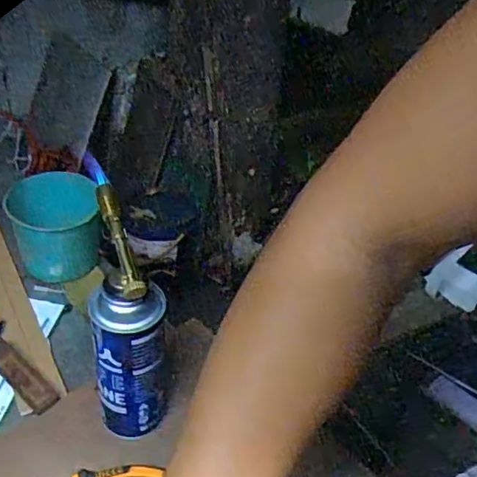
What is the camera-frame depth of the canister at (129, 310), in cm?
51.9
